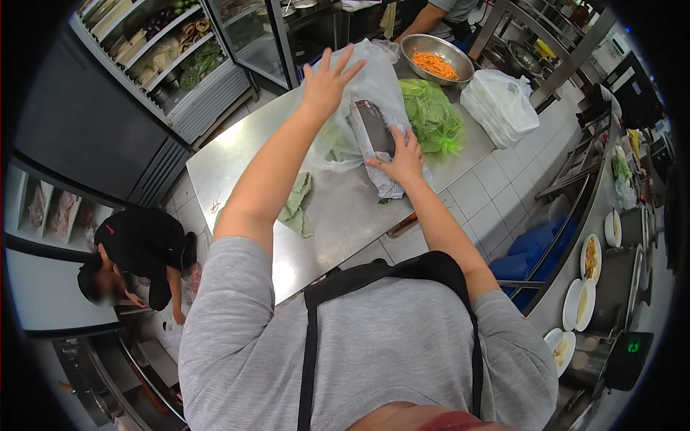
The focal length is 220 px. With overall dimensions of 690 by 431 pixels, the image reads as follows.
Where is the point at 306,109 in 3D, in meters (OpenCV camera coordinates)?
(-0.057, -0.162, 0.296)

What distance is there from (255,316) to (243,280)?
3.6 cm

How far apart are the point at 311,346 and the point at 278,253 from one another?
33.6 centimetres

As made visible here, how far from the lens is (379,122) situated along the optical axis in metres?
0.458

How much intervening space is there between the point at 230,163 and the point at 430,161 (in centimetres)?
53.7

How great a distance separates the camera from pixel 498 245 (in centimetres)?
129.9

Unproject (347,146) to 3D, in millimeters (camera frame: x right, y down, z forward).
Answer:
(6, -160, 473)

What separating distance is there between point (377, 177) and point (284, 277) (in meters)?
0.300

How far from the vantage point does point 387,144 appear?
18.16 inches

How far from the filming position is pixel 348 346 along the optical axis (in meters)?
0.175

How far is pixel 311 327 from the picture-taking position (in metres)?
0.183

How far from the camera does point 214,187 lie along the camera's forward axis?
20.26 inches

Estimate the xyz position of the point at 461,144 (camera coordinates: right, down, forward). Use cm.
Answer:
(29.8, -18.9, 48.5)

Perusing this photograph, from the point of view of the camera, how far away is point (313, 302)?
21.1 centimetres

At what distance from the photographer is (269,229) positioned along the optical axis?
0.861ft

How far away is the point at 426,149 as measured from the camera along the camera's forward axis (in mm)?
493
